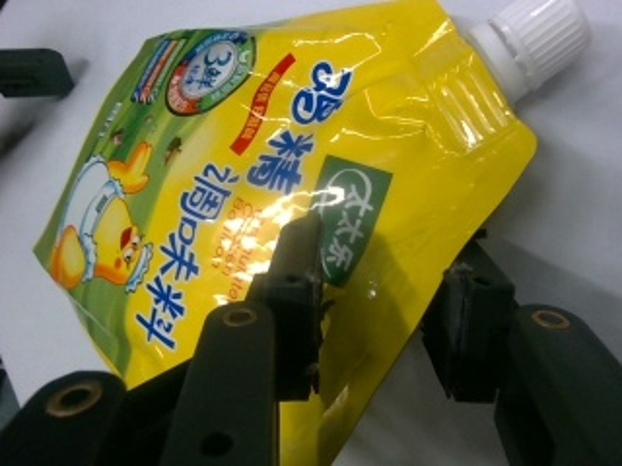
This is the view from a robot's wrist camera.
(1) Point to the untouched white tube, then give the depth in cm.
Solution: Not in frame
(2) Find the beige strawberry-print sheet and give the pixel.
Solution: Not found
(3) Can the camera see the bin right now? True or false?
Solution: False
